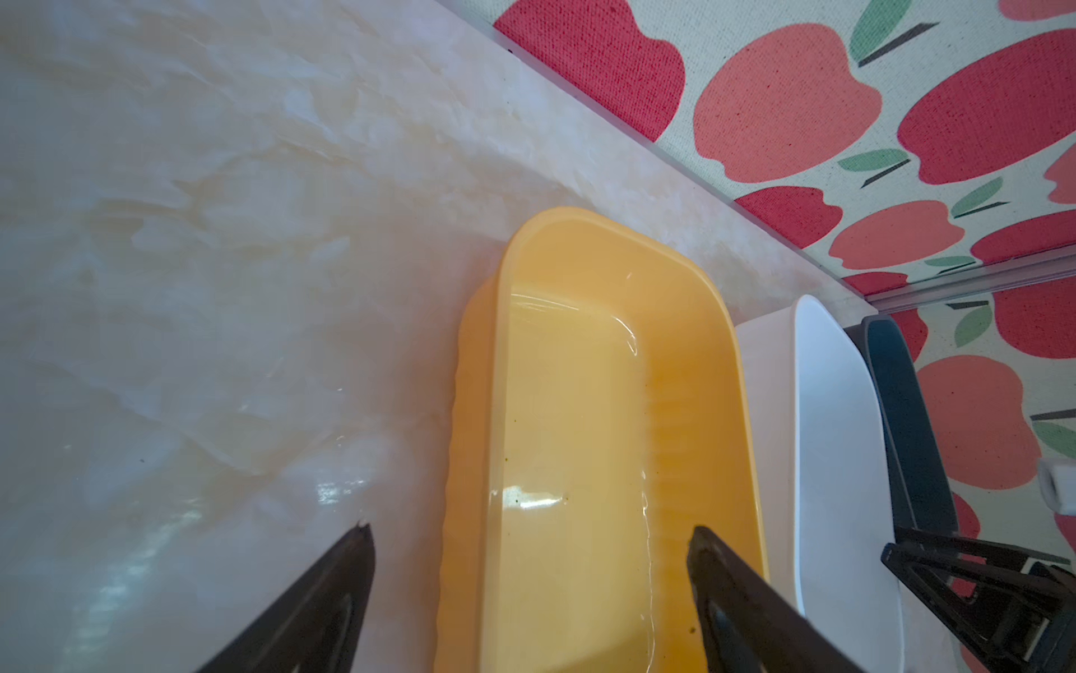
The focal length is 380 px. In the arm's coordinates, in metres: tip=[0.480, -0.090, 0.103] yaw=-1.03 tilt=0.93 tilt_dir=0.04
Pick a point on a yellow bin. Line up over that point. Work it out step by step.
Yellow bin: pixel (599, 454)
Spot straight below the gripper: (480, 531)
Gap right in the image ≈ 0.108 m
Gap up in the image ≈ 0.023 m
Image right, in the arm's axes = (cos(yaw), sin(yaw)) = (cos(-1.03), sin(-1.03)) = (0.515, -0.857)
Image up, in the arm's axes = (-sin(yaw), cos(yaw)) = (0.857, 0.515)
Move = gap right × image right + gap up × image up = 0.108 × (0.515, -0.857) + 0.023 × (0.857, 0.515) = (0.075, -0.081) m
Goal = tip + move = (0.480, -0.090) + (0.075, -0.081) = (0.555, -0.171) m
Length of the move = √(0.075² + (-0.081)²) = 0.110 m
Lined up before the move (within 0.02 m)? 0.110 ≥ 0.02, so no
